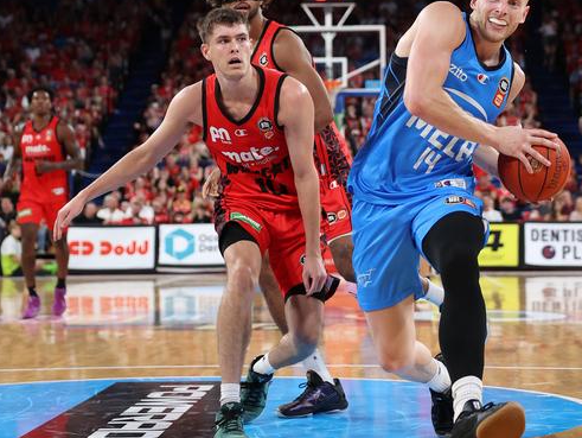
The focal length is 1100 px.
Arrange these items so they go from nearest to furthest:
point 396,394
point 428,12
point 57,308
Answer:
point 428,12 < point 396,394 < point 57,308

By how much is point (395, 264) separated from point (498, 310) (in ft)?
23.0

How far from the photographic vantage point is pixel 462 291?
3.67 meters

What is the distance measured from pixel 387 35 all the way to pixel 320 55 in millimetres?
1511

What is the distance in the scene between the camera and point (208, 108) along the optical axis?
16.2ft

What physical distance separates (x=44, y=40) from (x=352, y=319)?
1570 cm

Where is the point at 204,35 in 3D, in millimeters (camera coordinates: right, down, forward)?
(-380, -807, 4847)

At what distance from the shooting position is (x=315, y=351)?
559cm

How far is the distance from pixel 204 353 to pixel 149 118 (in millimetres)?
13735

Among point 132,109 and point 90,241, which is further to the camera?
point 132,109

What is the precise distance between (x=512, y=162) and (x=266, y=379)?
190 centimetres

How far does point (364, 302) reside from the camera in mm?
4260

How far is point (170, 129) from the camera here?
492 centimetres

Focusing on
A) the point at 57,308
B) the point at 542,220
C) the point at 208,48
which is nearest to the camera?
the point at 208,48

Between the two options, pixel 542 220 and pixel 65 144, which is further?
pixel 542 220

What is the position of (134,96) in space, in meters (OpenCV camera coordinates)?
(-3.37, -2.63, 23.80)

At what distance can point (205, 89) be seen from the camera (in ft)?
16.3

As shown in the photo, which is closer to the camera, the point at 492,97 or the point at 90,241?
the point at 492,97

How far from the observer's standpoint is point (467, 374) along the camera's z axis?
11.8ft

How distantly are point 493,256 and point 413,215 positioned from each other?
1331 cm

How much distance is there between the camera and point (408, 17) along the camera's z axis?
78.7ft

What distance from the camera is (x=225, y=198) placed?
5.16 metres

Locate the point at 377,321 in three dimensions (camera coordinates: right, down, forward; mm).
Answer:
(338, 398, 4298)
